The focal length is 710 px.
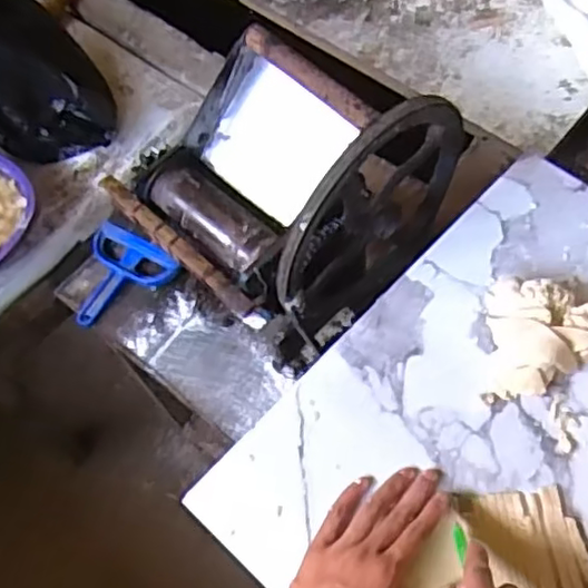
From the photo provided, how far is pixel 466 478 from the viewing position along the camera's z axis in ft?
1.937

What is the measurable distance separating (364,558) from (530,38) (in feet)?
2.942

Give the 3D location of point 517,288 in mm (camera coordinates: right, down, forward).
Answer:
(199, -4, 629)

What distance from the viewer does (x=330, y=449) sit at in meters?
0.618

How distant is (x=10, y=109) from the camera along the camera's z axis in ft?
3.467

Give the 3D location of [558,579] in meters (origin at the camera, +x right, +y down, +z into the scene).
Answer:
(0.205, 0.222, 0.536)

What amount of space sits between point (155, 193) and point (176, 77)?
487 millimetres

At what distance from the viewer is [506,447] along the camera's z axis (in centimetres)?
59.9

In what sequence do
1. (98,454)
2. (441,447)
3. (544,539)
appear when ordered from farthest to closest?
(98,454), (441,447), (544,539)

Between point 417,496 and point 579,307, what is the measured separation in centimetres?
21.8

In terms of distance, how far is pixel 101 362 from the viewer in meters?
1.564

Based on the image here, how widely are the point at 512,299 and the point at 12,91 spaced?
777 millimetres

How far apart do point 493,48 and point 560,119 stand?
0.170m

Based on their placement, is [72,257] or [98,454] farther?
[98,454]

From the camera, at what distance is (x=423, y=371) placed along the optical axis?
0.640m

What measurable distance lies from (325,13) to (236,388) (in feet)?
2.140

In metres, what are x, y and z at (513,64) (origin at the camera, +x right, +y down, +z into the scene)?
(0.338, -0.352, 1.097)

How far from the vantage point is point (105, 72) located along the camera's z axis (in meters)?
1.226

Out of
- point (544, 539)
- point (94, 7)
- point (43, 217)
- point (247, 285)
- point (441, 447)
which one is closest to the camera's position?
point (544, 539)

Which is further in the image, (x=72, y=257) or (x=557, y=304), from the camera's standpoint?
(x=72, y=257)

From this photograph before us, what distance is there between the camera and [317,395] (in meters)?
0.642

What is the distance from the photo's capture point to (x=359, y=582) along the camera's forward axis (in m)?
0.523

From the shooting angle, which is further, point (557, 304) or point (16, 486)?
point (16, 486)
